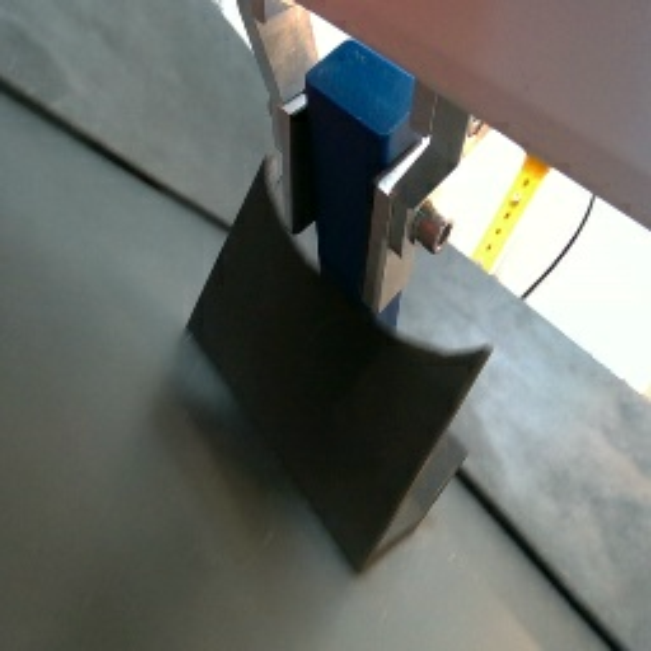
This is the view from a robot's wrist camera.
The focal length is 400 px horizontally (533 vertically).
<question>What's the straight distance from the point at <247, 520> over to the point at <128, 537>? Measure in centimetres.</question>
<answer>4.0 centimeters</answer>
<question>Estimate the real-world distance between the point at <433, 49> and the point at <169, 624>. Measure in centimetres.</question>
<answer>9.9 centimeters</answer>
<question>Along the viewing direction, how far away is the point at <433, 49>? Measure in centimetres.</question>
<answer>7.0 centimeters</answer>
<question>For this image, determine the depth of the point at <141, 130>. Measure in centimetres.</question>
<answer>36.5 centimeters</answer>
<question>how much further is the point at <329, 161> than the point at <169, 624> from the cam
Measure in centimetres.</question>
<answer>4.6 centimeters</answer>
<question>Need the farther of the point at <601, 260> and the point at <128, 537> from the camera.</question>
<answer>the point at <601, 260></answer>
<question>Say the depth of the point at <247, 520>. Measure in centimetres.</question>
<answer>12.4 centimeters</answer>
